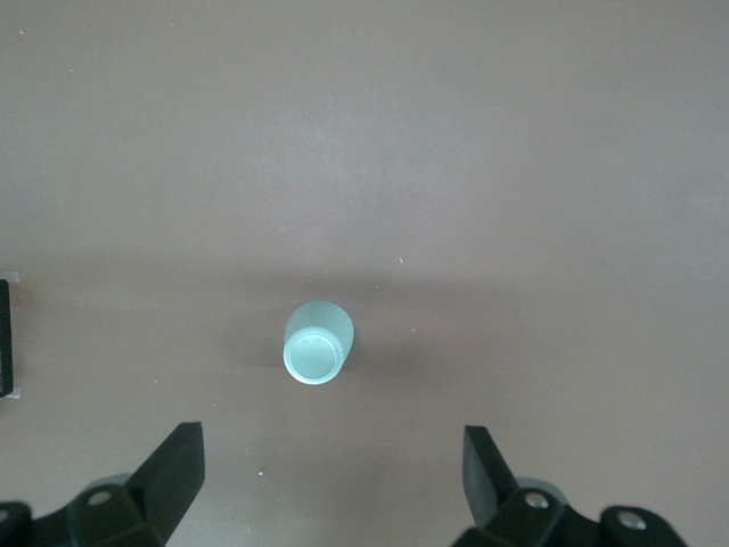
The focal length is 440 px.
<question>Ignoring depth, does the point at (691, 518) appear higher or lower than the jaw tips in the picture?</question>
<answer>Lower</answer>
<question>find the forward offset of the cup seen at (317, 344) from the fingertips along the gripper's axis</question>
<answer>0.244 metres</answer>
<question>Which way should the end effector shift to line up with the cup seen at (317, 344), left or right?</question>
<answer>Left</answer>
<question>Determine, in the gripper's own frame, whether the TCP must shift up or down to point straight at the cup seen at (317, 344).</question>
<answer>Down</answer>
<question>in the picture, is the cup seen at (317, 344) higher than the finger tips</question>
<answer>Yes</answer>
